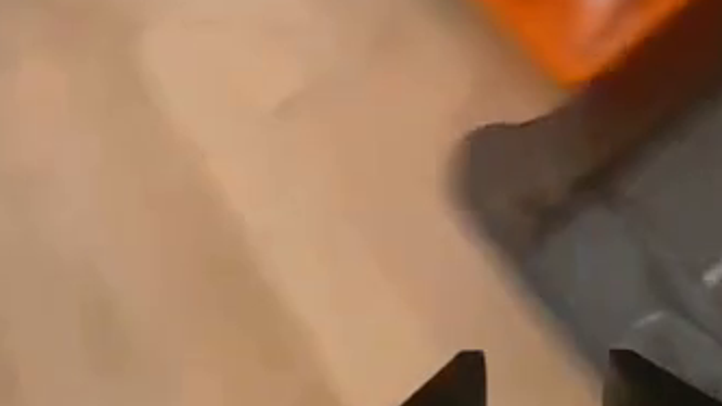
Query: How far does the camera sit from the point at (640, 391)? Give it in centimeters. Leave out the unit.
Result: 8
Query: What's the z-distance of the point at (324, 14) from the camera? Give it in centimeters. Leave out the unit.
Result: 39
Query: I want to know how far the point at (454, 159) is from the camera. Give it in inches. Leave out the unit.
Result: 13
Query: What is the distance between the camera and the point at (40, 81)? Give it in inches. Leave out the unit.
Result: 18
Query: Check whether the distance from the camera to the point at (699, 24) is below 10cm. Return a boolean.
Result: false
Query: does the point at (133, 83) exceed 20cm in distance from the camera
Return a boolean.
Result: true
